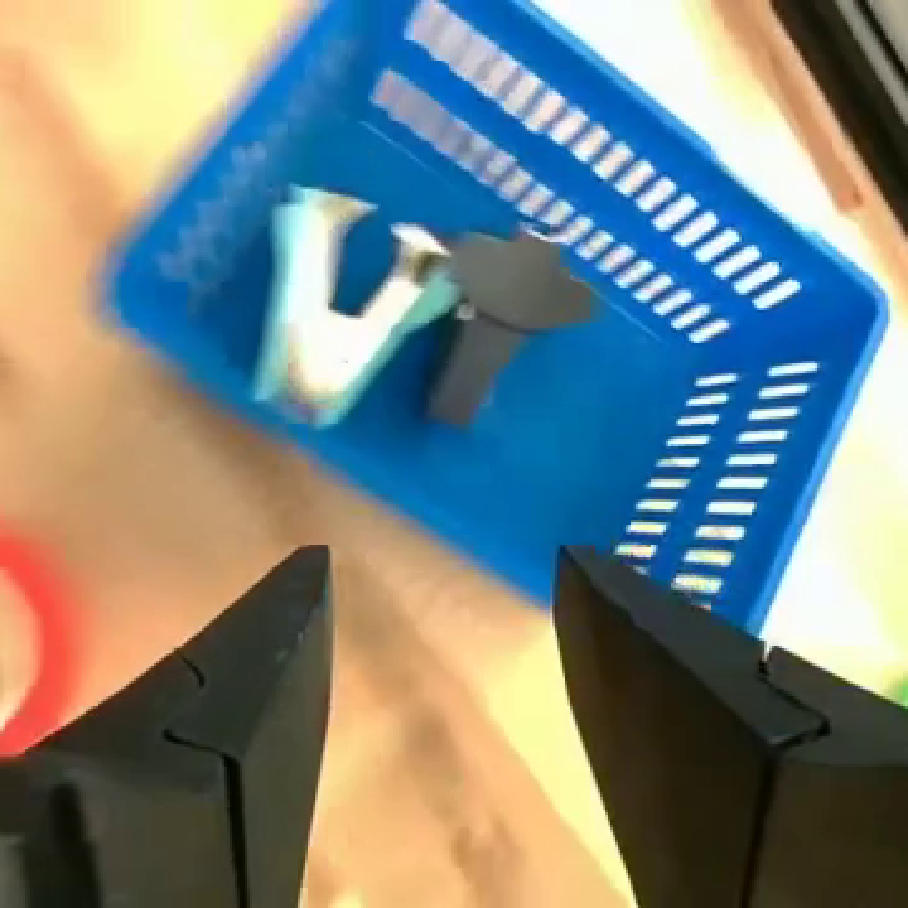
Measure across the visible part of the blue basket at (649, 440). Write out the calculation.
Physical size ≈ 14.9 cm
Opposite edges: (234, 116), (819, 480)
Size in pixels = √((819 - 234)² + (480 - 116)²) = 689 px
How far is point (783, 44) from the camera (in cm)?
27.6
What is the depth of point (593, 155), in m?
0.204
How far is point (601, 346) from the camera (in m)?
0.238
